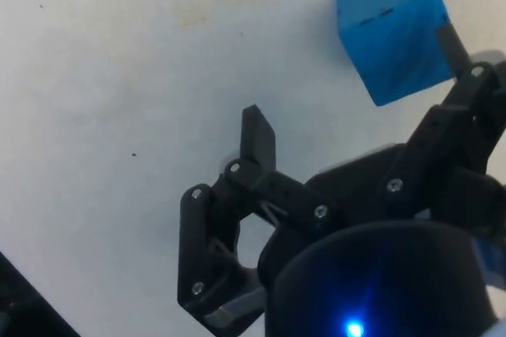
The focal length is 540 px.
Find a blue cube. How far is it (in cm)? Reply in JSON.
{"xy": [396, 26], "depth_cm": 25.0}
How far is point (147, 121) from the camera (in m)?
0.362
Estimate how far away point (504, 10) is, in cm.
29.6
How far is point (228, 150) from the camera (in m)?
0.371
